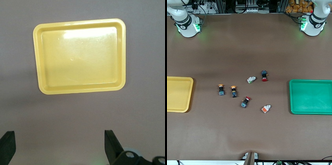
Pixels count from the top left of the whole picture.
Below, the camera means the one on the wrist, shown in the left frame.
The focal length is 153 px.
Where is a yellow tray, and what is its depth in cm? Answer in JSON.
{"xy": [81, 86], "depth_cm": 60.4}
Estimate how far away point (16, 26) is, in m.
0.569
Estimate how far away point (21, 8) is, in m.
0.555
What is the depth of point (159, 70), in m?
0.586
